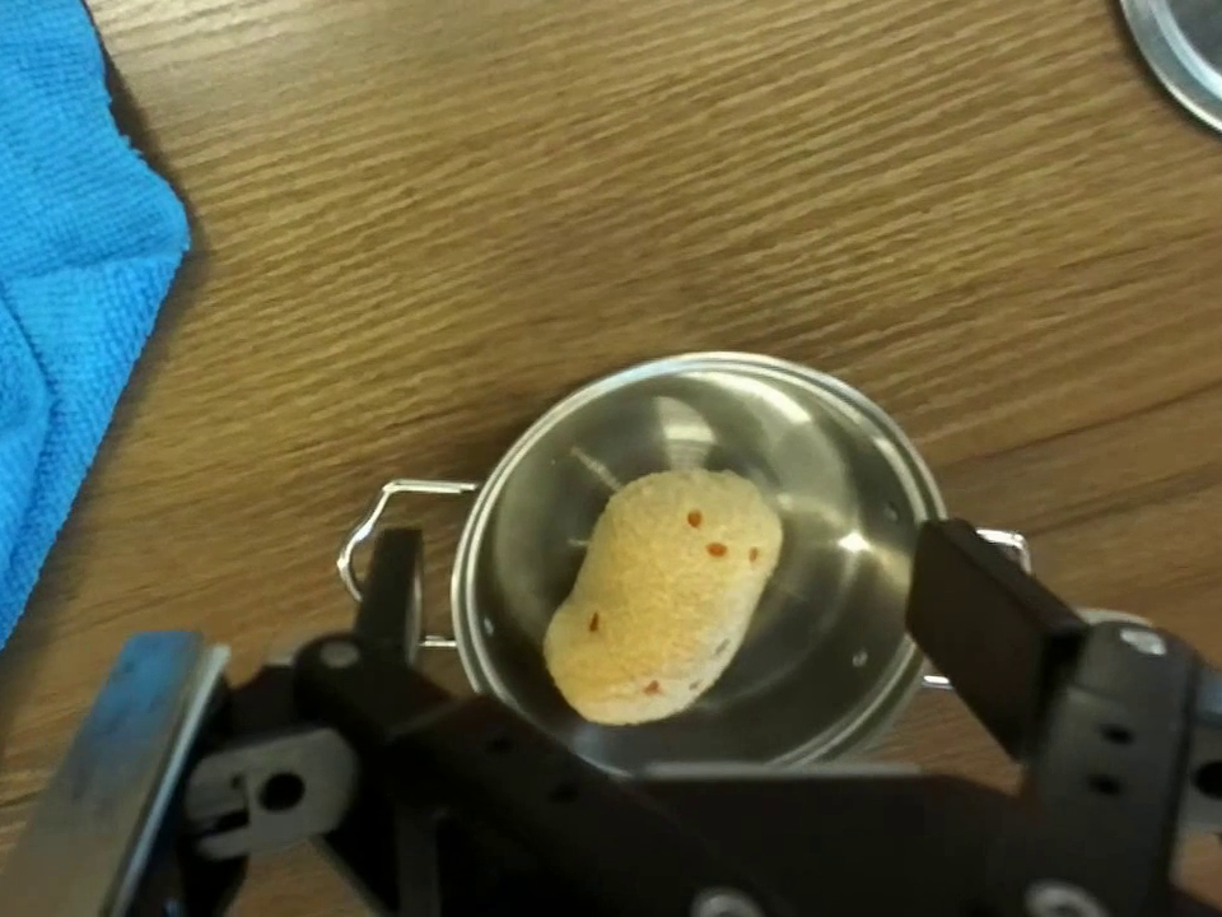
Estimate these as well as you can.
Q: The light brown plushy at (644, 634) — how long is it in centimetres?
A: 5.9 centimeters.
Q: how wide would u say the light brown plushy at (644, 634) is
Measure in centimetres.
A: 3.6 centimeters.
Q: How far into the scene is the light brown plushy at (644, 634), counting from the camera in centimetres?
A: 19.2 centimeters.
